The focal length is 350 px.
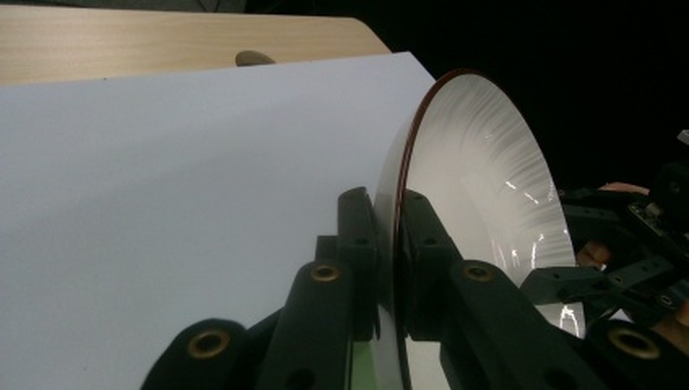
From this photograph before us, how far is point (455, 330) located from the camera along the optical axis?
0.068m

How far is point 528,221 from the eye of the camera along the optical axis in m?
0.208

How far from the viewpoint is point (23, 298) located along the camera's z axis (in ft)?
0.524

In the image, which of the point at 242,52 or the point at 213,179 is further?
the point at 242,52

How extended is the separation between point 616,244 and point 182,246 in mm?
280

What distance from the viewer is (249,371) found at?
5.8 cm

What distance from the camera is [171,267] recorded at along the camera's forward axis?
0.651 ft

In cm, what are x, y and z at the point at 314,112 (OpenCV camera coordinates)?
(-2.9, -7.8, 33.5)

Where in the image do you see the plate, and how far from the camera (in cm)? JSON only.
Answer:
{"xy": [480, 171], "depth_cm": 19.6}

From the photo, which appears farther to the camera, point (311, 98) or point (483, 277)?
point (311, 98)

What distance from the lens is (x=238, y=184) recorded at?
0.250 meters

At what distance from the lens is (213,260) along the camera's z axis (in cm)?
21.2

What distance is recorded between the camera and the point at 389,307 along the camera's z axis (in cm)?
8.3

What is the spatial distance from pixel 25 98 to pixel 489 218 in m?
0.282

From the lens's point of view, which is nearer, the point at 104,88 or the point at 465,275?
the point at 465,275

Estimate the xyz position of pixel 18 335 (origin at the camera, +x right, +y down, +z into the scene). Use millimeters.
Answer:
(-142, 61, 153)

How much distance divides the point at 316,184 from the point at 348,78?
0.545 feet

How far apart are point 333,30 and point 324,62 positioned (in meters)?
0.127
